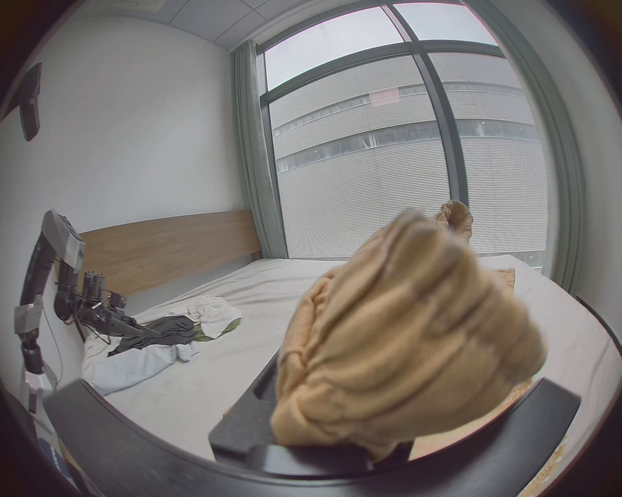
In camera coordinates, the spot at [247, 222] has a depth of 144.3 centimetres.
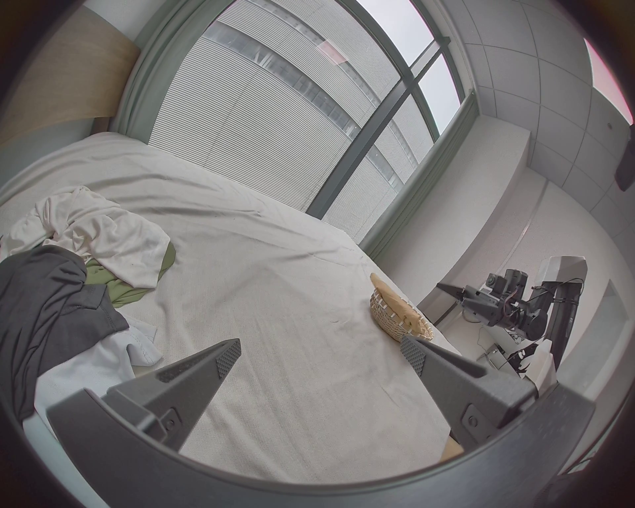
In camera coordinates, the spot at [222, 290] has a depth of 30.2 centimetres.
